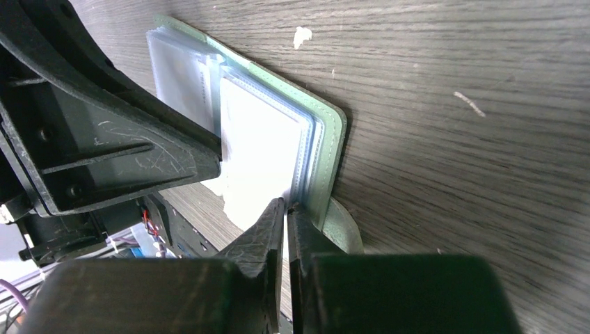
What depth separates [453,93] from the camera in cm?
8.1

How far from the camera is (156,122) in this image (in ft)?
0.480

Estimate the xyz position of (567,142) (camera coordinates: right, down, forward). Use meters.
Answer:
(0.062, -0.006, 0.067)

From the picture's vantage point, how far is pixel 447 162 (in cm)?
8.9

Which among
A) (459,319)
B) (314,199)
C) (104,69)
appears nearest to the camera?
(459,319)

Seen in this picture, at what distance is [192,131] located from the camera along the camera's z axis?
0.535 feet

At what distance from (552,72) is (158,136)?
0.488 ft

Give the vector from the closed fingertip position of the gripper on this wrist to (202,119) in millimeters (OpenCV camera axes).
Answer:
(-50, -48, 28)

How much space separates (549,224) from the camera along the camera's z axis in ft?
0.245

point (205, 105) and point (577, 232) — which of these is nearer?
point (577, 232)

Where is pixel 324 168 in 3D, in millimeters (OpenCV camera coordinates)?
(13, -1, 121)

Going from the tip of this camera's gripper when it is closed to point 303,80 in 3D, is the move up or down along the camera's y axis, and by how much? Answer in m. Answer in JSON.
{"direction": "up", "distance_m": 0.055}

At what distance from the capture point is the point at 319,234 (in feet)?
0.320

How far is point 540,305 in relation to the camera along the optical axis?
3.28 inches

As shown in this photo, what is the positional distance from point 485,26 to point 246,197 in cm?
13.0

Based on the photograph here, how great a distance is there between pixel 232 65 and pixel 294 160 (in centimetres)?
6.1

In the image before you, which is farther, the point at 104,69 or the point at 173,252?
the point at 173,252

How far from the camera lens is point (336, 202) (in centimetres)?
13.0

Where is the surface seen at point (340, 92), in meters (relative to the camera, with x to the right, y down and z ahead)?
(0.018, -0.029, 0.110)

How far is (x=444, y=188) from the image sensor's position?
0.093m

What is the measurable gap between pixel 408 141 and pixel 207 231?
9.46 inches

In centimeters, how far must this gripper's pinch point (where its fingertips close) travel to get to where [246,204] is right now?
3.1

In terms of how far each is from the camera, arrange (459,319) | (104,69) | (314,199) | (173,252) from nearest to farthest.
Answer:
1. (459,319)
2. (314,199)
3. (104,69)
4. (173,252)

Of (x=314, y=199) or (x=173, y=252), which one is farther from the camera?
(x=173, y=252)

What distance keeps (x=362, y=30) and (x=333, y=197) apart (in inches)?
2.67

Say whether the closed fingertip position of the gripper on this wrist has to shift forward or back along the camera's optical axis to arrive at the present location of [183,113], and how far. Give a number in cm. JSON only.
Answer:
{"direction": "forward", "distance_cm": 4.3}

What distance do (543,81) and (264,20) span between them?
0.100 meters
